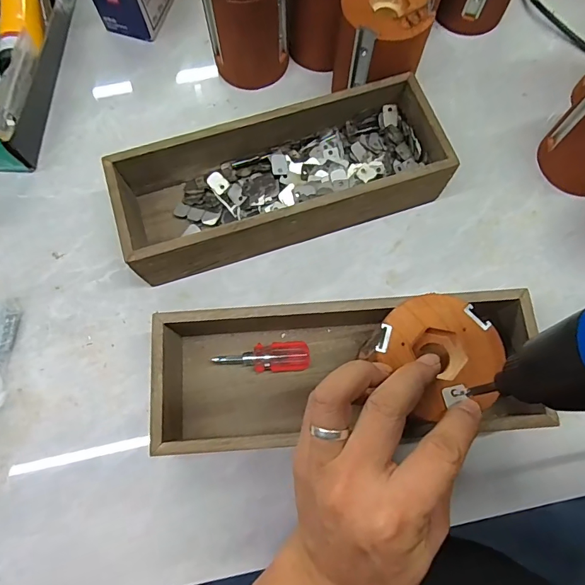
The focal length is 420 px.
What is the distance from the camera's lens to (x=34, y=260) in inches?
15.47

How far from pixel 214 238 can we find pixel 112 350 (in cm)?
13.9

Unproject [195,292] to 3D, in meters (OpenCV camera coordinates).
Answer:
(-0.089, 0.000, 0.384)

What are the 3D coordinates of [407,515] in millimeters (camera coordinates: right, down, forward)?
(53, 102, 192)

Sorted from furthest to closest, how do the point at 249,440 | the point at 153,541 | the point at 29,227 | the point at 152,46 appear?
the point at 152,46
the point at 29,227
the point at 153,541
the point at 249,440

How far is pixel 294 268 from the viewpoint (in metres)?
0.384

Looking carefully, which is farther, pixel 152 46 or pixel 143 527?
pixel 152 46

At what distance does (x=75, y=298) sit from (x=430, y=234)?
1.096 feet

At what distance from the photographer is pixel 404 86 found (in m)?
0.377

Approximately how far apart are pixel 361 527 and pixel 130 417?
235 mm

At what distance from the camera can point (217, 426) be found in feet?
1.129

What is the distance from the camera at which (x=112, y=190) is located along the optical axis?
13.41 inches

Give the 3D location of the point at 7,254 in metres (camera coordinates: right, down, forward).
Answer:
(-0.269, -0.035, 0.395)

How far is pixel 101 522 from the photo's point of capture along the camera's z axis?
33.3 cm

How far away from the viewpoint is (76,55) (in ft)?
1.512

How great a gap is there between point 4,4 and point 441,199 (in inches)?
19.04

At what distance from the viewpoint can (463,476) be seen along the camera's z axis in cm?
33.0

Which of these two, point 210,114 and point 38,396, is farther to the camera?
point 210,114

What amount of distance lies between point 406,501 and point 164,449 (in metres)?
0.164

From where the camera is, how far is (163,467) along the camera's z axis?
34.0 centimetres

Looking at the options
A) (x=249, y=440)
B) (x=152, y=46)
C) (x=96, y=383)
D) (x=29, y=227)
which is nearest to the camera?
(x=249, y=440)

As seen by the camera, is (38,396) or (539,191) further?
(539,191)
